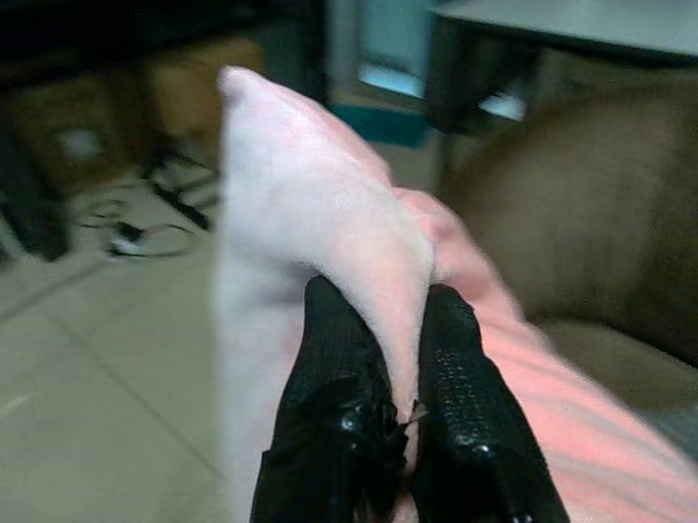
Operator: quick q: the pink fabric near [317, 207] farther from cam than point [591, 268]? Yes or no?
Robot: No.
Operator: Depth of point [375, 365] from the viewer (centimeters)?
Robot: Its depth is about 6.2 cm.
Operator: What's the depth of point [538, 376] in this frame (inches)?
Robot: About 5.3 in.
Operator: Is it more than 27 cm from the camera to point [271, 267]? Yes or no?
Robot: No.
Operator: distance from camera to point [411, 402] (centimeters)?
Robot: 6.3 cm.
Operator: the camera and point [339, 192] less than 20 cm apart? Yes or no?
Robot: Yes.
